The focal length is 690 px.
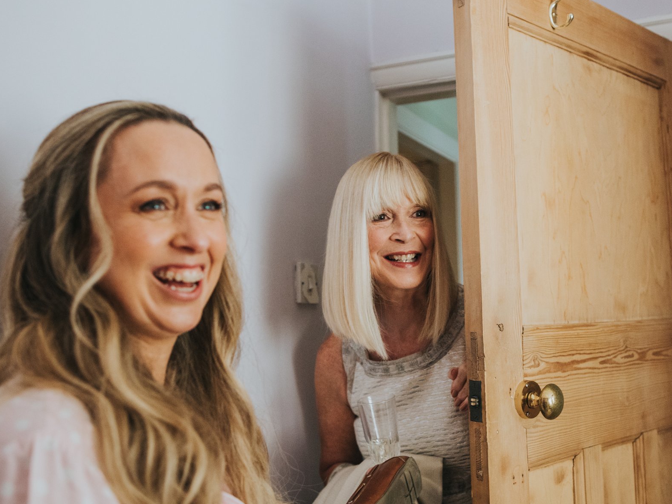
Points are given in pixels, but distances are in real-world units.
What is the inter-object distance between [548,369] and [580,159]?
20.2 inches

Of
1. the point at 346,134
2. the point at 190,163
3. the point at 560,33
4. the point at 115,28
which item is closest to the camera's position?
the point at 190,163

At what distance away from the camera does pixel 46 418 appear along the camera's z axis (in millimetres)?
727

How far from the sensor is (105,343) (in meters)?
0.82

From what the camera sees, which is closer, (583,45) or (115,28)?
(115,28)

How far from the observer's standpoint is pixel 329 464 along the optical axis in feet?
5.89

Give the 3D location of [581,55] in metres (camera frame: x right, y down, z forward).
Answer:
(0.61, -0.49, 1.64)

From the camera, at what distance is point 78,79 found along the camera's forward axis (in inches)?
47.6

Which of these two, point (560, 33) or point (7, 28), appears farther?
point (560, 33)

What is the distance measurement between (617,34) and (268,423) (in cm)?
134

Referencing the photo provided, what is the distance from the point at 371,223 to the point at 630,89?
79 cm

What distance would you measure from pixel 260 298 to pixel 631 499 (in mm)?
1018

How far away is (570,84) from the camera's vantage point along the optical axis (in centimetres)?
159

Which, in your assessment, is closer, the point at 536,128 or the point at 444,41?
the point at 536,128

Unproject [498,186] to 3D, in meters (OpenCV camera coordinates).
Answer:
(0.33, -0.13, 1.37)

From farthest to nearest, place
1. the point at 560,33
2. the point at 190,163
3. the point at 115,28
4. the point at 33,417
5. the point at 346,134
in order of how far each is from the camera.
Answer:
the point at 346,134, the point at 560,33, the point at 115,28, the point at 190,163, the point at 33,417

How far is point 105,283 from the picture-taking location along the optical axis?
886mm

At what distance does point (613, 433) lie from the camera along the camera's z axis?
5.04 ft

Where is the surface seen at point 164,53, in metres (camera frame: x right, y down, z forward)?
(-0.34, -0.40, 1.43)

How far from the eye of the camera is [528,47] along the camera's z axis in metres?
1.50

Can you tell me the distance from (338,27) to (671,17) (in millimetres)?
1025

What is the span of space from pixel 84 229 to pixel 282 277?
973 millimetres

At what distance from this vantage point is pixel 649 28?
2015 millimetres
